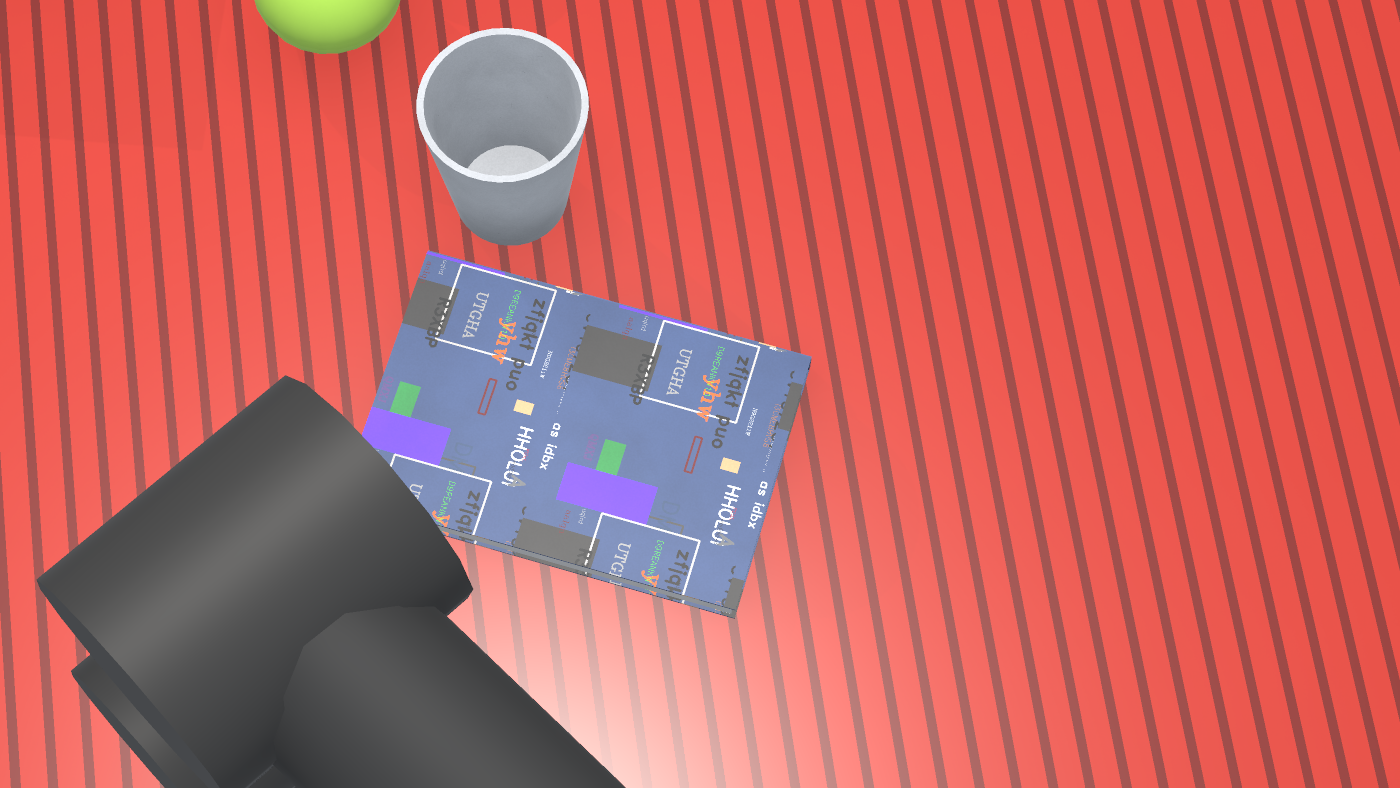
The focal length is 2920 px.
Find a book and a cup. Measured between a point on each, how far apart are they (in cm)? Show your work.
Book: at (586, 431), depth: about 125.0 cm
Cup: at (505, 130), depth: about 129.8 cm
Offset in the image plane: about 13.8 cm
Depth offset = 129.8 - 125.0 = 4.8 cm
Distance = sqrt(offset in the image plane^2 + depth offset^2) = sqrt(13.8^2 + 4.8^2) = 14.6 cm
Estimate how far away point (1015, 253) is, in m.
1.30
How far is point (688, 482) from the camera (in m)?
1.24
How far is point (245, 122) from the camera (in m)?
1.31
